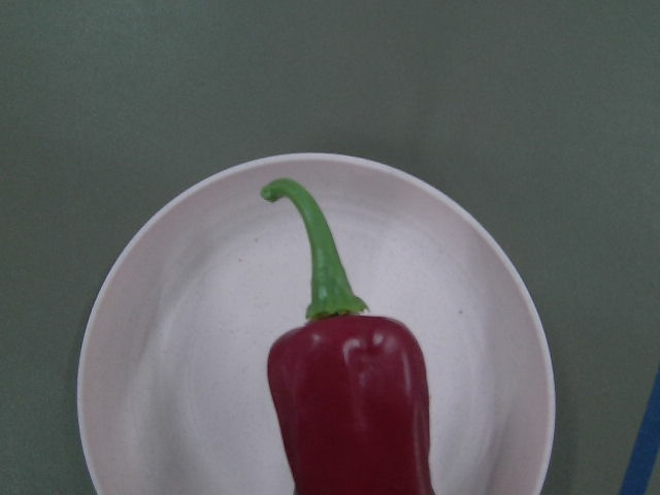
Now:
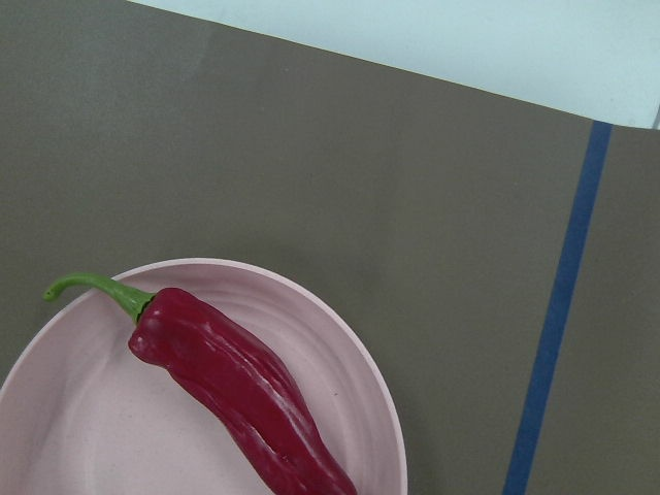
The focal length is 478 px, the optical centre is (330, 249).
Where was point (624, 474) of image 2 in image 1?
out of view
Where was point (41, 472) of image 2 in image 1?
[140, 388]
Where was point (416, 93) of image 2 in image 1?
out of view
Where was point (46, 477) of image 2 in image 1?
[146, 394]
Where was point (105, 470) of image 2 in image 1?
[208, 385]
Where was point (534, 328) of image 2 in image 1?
out of view
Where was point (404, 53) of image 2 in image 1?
out of view
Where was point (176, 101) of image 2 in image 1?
out of view
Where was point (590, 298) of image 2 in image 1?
out of view
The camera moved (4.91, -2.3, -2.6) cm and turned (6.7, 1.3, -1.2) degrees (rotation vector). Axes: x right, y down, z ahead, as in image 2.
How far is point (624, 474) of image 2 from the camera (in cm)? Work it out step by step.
Match in image 1: out of view, so can't triangulate
Estimated depth ≈ 22.6 cm
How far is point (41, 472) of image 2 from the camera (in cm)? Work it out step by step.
Match in image 1: (140, 388)
Lens distortion: small
Corrected for the turn = (140, 388) rotated by (-6.7, -1.3, 1.2) degrees = (115, 448)
Disparity in x = 115 - 41 = 74 px
Pixels from centre = 115 - 330 = -215 px
Depth = (focal length × move right - pixels from centre × move ahead) / disparity = (478 × 4.91 - (-215) × (-2.6)) / 74 = (2346.98 - 559) / 74 = 1787.98 / 74 = 24.2 cm
